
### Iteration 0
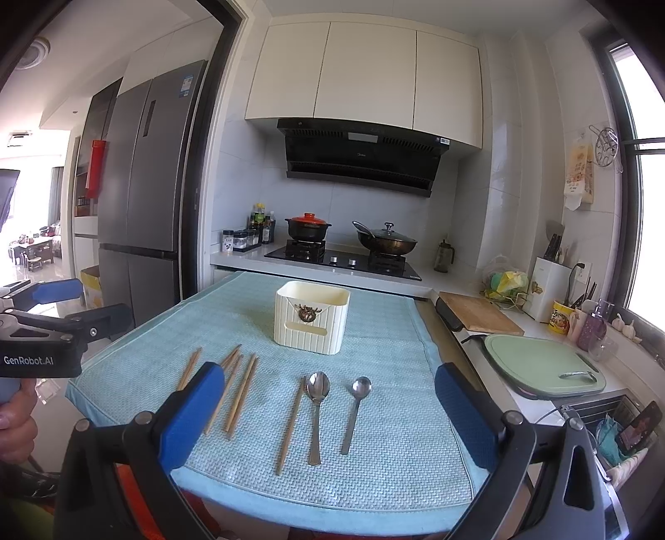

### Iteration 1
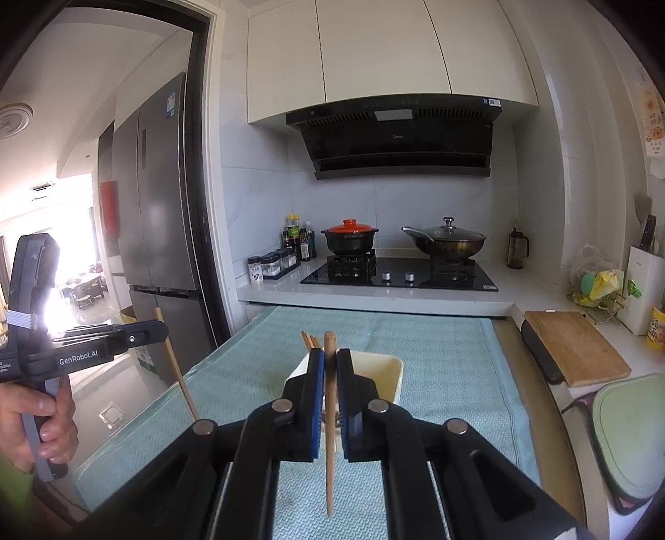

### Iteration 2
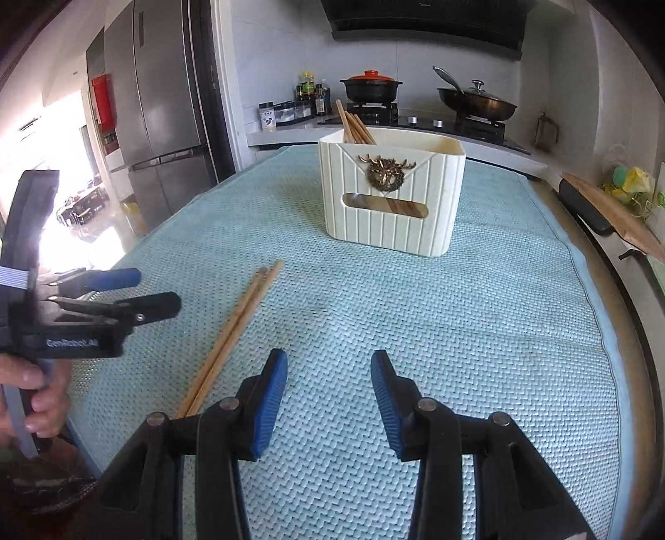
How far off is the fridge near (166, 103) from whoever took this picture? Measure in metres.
0.718 m
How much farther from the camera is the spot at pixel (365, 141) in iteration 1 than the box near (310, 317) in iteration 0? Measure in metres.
0.472 m
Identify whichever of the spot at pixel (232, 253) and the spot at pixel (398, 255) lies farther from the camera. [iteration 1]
the spot at pixel (398, 255)
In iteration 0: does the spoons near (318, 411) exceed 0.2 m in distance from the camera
yep
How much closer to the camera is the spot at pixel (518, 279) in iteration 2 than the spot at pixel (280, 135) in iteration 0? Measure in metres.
1.222 m
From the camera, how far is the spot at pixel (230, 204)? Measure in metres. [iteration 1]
0.939 m
